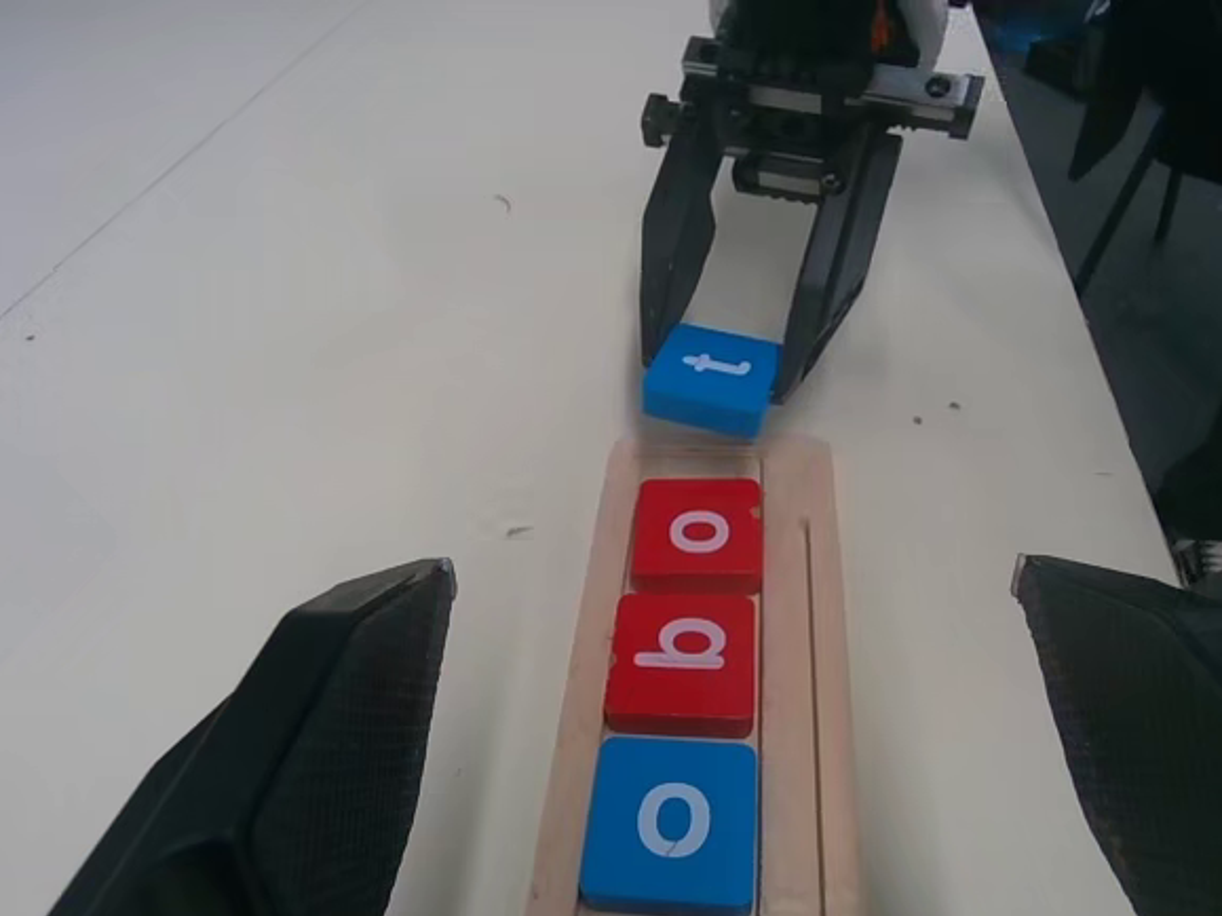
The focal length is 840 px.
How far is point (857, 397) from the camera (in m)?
0.246
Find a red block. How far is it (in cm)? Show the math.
Position in the image: (684, 655)
Opposite edges: (612, 662), (753, 667)
Apparent span = sqrt((753 - 612)^2 + (667 - 662)^2) = 141 px
Real span ≈ 2.9 cm
Distance from the camera = focal length * real span / apparent span = 840 * 2.9 / 141 = 17.3 cm
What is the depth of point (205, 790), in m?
0.061
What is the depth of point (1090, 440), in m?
0.230
